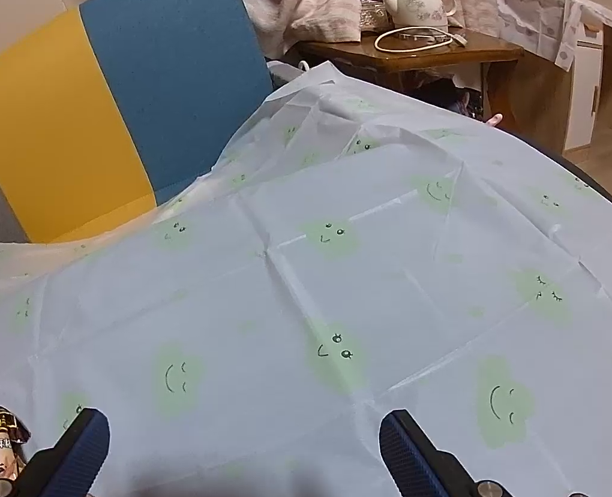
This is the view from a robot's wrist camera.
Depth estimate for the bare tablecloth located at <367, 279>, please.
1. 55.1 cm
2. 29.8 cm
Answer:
2.
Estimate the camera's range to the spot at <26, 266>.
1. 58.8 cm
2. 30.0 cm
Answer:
1.
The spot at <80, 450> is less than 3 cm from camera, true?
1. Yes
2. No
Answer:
2.
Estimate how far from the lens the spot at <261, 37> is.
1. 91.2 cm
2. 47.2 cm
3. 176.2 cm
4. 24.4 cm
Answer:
1.
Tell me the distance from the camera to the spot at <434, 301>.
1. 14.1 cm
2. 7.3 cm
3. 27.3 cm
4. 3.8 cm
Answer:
3.
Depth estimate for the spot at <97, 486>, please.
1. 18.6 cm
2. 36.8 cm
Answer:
1.
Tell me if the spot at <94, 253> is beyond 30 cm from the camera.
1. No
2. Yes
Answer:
2.
